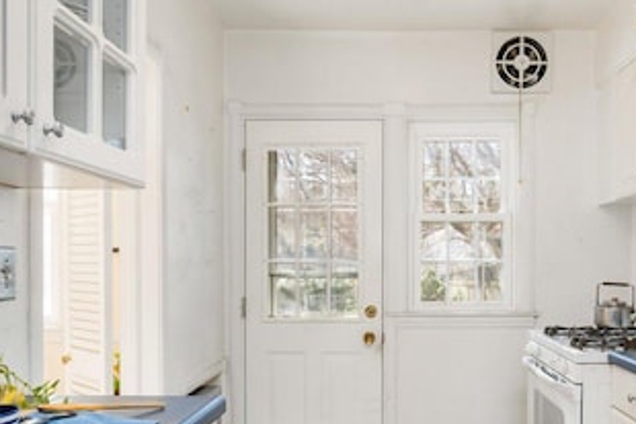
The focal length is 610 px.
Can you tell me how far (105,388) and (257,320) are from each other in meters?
1.11

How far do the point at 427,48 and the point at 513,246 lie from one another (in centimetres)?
119

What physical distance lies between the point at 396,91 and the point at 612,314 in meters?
1.64

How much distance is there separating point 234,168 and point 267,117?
33 centimetres

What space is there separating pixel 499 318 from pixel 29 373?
235 centimetres

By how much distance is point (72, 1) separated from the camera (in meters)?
1.37

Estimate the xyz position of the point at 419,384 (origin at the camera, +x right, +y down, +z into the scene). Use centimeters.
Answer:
(56, 95, 323)

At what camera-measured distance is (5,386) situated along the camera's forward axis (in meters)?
1.37

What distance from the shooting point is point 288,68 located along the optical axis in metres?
3.50

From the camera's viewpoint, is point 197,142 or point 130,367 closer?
point 130,367

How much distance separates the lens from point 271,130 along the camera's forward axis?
11.5 ft

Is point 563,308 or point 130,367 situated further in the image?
point 563,308

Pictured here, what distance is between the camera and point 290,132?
137 inches

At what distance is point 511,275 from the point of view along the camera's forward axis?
10.8ft

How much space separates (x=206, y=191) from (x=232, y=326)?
30.2 inches

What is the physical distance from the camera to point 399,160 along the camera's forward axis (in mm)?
3365

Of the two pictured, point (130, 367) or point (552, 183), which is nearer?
point (130, 367)

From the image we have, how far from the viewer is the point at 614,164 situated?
116 inches

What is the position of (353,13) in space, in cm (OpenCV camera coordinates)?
(20, -99, 326)

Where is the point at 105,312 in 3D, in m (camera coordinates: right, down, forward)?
(-0.77, 0.38, 2.32)

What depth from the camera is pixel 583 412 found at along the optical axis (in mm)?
2099
